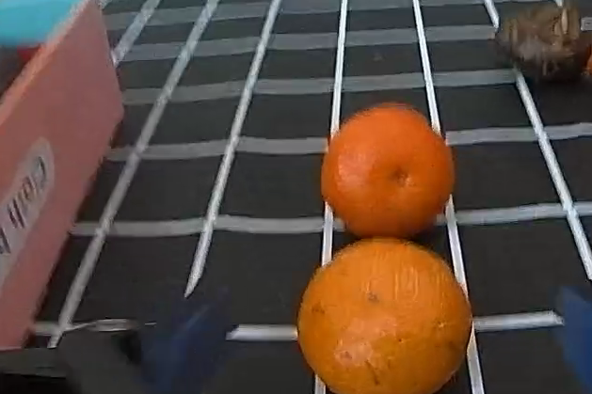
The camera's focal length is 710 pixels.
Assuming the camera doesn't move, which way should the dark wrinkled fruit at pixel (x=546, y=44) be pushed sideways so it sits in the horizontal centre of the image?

Left

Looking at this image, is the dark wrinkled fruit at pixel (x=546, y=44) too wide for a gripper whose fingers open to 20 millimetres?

Yes

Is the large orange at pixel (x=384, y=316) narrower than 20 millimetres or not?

No

